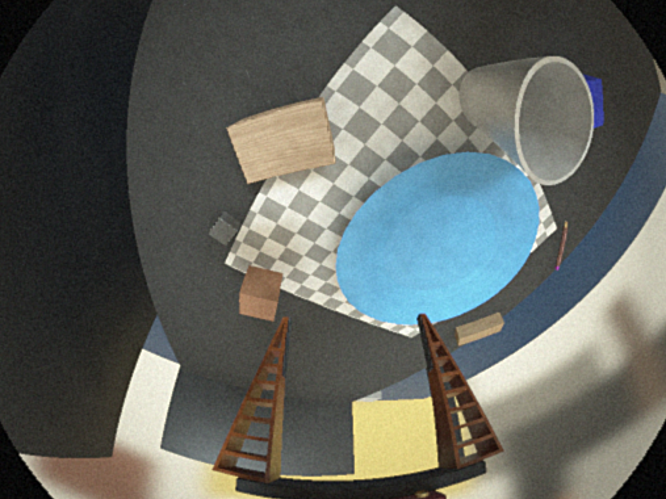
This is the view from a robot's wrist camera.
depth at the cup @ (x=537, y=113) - 10.2 centimetres.
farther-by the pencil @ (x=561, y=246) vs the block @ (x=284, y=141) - 9.6 centimetres.
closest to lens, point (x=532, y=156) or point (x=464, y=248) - Point (x=532, y=156).
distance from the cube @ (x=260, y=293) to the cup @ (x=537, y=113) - 29.4 centimetres.
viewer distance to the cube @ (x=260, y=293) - 22.6 centimetres.
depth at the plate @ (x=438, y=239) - 21.9 centimetres.
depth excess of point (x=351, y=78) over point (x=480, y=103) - 2.7 centimetres.
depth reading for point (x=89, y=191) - 22.7 centimetres.
